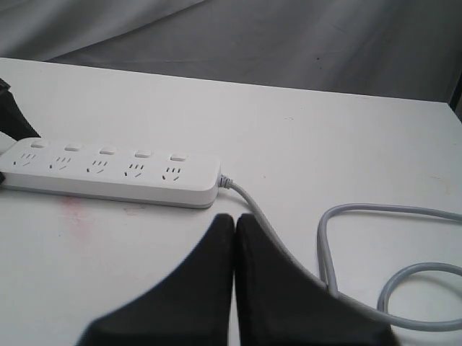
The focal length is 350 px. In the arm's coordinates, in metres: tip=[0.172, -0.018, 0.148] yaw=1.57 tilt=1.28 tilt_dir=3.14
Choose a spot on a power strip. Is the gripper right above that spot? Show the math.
Power strip: at (58, 167)
Spot straight below the gripper: below the picture
Error right in the picture ≈ -0.185 m
Error up in the picture ≈ 0.236 m
Picture right, in the arm's axes = (cos(yaw), sin(yaw)) = (cos(1.57), sin(1.57)) = (0.001, 1.000)
Picture up, in the arm's axes = (-sin(yaw), cos(yaw)) = (-1.000, 0.001)
Move = error right · picture right + error up · picture up = -0.185 · (0.001, 1.000) + 0.236 · (-1.000, 0.001) = (-0.236, -0.185) m
Target = tip + move = (0.172, -0.018) + (-0.236, -0.185) = (-0.064, -0.203) m
Length of the move = √((-0.236)² + (-0.185)²) = 0.300 m
Lined up (within 0.02 m)? 0.300 ≥ 0.02, so no
